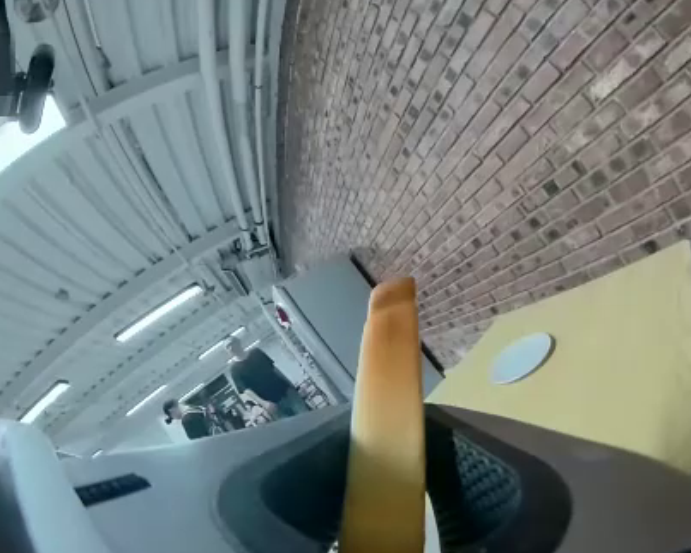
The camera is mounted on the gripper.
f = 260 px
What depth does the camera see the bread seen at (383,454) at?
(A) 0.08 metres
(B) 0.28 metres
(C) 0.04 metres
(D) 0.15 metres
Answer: (A) 0.08 metres
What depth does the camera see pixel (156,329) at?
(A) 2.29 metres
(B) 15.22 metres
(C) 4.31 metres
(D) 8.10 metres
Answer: (C) 4.31 metres
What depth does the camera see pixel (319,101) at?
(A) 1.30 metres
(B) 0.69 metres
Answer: (A) 1.30 metres
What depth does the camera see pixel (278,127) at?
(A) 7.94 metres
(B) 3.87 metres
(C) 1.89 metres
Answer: (C) 1.89 metres
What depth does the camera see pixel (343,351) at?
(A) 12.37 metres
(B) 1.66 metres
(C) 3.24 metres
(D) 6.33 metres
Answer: (B) 1.66 metres
